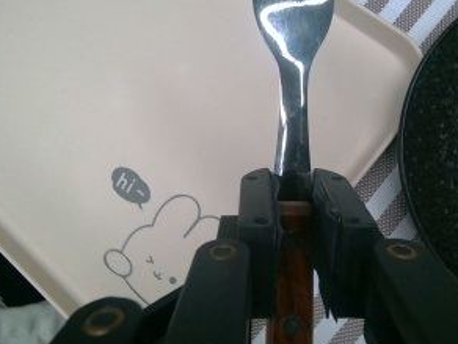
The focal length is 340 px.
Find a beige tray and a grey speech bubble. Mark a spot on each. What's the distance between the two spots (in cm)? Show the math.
Beige tray: at (104, 88), depth ≈ 24.0 cm
Grey speech bubble: at (130, 187), depth ≈ 22.8 cm
Offset in the image plane ≈ 7.3 cm
Depth offset = 24.0 − 22.8 = 1.2 cm
Straight-line distance = √(offset in the image plane² + depth offset²) = √(7.3² + 1.2²) = 7.4 cm
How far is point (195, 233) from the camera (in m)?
0.219
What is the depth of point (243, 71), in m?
0.228
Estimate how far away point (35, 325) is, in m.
0.248
